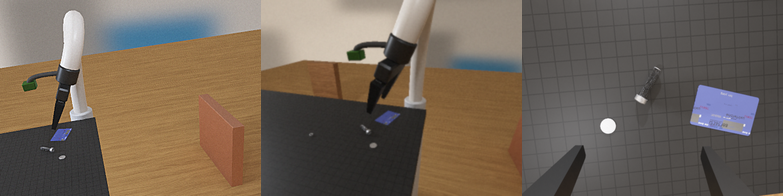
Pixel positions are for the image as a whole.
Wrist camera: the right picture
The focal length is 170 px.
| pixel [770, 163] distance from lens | 9.5 inches |
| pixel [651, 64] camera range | 8.7 inches |
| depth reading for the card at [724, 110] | 9.0 inches |
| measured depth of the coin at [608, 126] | 8.7 inches |
